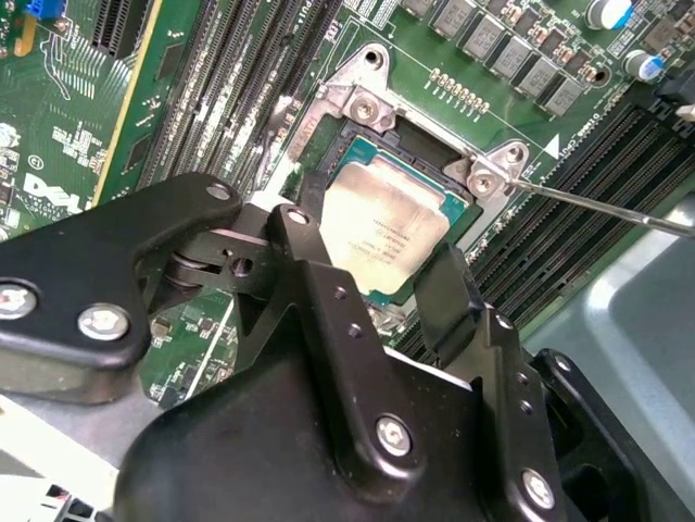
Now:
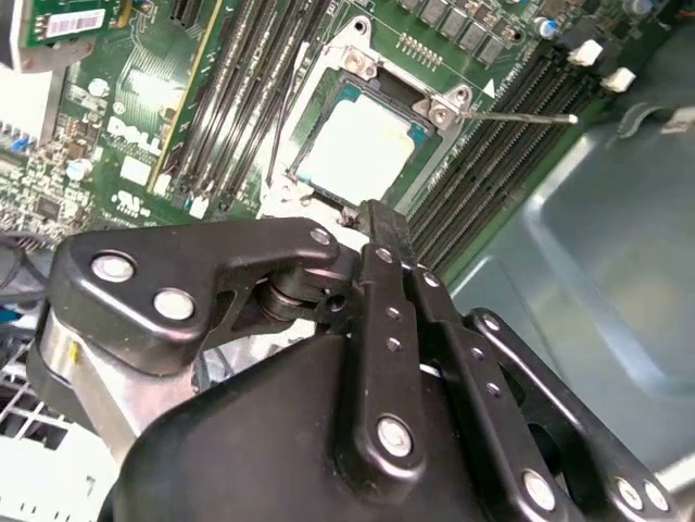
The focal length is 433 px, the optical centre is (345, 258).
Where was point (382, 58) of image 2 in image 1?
[404, 103]
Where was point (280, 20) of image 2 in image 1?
[257, 47]
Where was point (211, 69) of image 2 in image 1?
[156, 116]
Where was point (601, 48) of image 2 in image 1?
out of view
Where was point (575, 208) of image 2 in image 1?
[668, 315]
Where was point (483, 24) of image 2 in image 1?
[552, 59]
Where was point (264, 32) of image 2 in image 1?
[234, 63]
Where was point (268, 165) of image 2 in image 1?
hidden
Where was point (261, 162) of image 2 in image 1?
hidden
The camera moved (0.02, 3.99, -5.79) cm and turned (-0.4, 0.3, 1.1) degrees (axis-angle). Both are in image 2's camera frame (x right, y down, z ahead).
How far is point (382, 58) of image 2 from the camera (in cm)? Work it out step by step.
Match in image 1: (404, 103)
Lens distortion: small
Corrected for the turn = (404, 103) rotated by (0.4, -0.3, -1.1) degrees = (399, 99)
Disparity in y = 99 - 58 = 41 px
Pixels from centre = 99 - 258 = -159 px
Depth = (focal length * move down - pixels from centre * move ahead) / disparity = (433 * 3.99 - (-159) * (-5.79)) / 41 = (1727.67 - 920.61) / 41 = 807.06 / 41 = 19.7 cm
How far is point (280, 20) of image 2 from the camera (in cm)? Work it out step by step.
Match in image 1: (257, 47)
Lens distortion: small
Corrected for the turn = (257, 47) rotated by (0.4, -0.3, -1.1) degrees = (250, 45)
Disparity in x = 250 - 280 = -30 px
Pixels from centre = 250 - 345 = -95 px
Depth = (focal length * move right - pixels from centre * move ahead) / disparity = (433 * 0.02 - (-95) * (-5.79)) / (-30) = (8.66 - 550.05) / (-30) = -541.39 / (-30) = 18.0 cm
